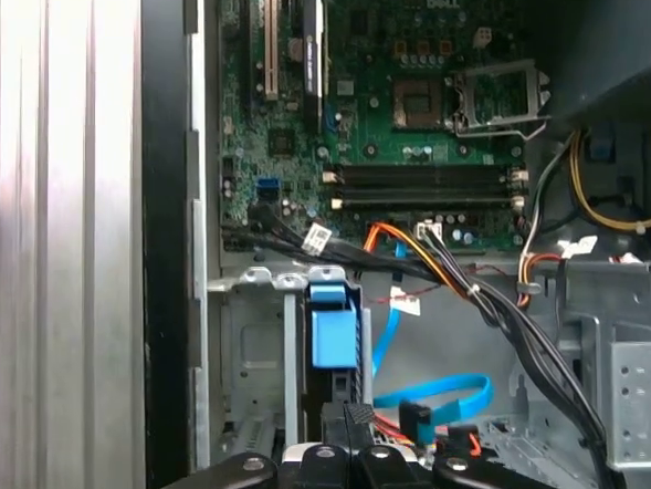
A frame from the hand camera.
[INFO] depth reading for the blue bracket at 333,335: 208mm
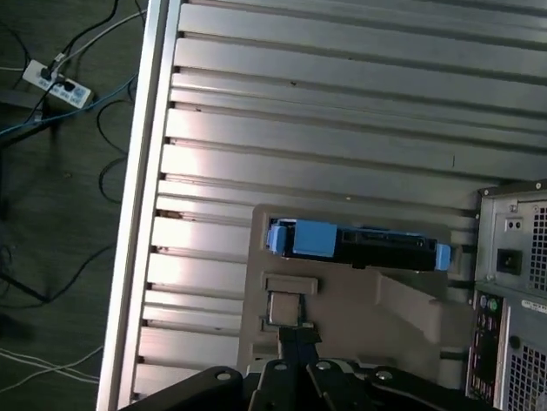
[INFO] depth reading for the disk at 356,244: 222mm
